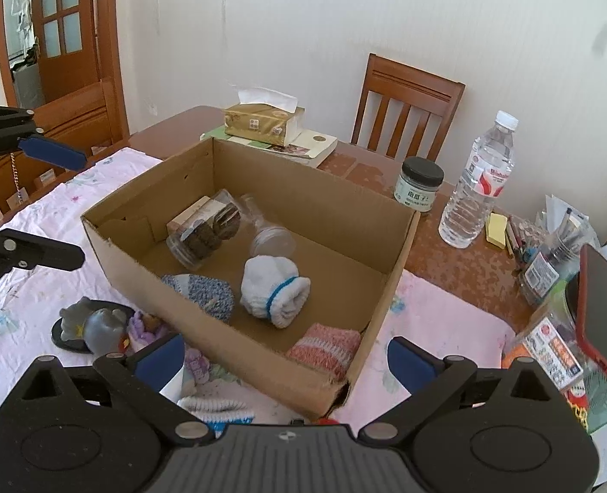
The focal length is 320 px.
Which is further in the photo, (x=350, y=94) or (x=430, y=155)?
(x=350, y=94)

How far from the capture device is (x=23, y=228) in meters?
0.377

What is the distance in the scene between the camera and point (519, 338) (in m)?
0.294

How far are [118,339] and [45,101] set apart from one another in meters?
2.744

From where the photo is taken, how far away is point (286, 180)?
1.275 feet

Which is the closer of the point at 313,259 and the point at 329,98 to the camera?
the point at 313,259

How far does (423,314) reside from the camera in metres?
0.361

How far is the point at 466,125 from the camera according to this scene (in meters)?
1.075

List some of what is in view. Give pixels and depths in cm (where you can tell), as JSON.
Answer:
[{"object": "book", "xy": [320, 147], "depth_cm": 59.9}, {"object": "blue band", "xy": [276, 290]}, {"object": "tissue box", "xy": [262, 122], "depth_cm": 55.9}, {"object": "pink floral cloth", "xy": [19, 296], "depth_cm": 29.1}, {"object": "dark-lidded jar", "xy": [421, 184], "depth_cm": 47.0}, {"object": "cardboard box", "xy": [388, 244], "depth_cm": 36.9}]

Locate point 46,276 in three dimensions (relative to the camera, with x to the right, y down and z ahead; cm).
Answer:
(-34.1, 3.5, 32.3)

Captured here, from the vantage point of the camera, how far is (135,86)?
1774mm

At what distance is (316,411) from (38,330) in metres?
0.324

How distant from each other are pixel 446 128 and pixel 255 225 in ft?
3.304

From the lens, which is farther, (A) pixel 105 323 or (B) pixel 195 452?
(A) pixel 105 323

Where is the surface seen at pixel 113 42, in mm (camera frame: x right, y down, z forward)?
(-1178, -1328, 1454)

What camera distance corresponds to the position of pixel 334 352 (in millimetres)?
267

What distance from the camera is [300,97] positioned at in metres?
1.354

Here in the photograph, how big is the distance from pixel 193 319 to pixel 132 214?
0.585 ft
